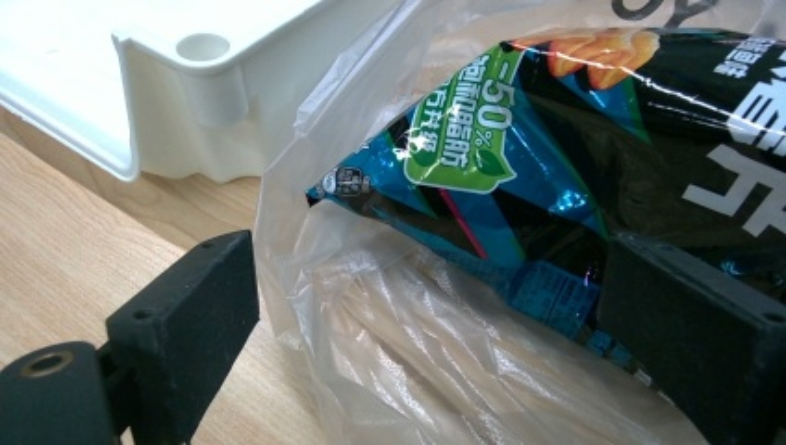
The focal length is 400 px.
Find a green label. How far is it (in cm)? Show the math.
Position in the image: (462, 119)
Endpoints: (458, 187), (464, 69)
Size in pixels = sqrt((464 - 458)^2 + (187 - 69)^2) = 118 px
True size ≈ 3.8 cm
Distance = focal length * true size / size in pixels = 400 * 3.8 / 118 = 12.9 cm
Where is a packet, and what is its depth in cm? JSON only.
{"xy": [601, 132], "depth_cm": 11.5}
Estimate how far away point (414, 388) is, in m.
0.14
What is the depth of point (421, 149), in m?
0.14
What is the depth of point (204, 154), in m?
0.17
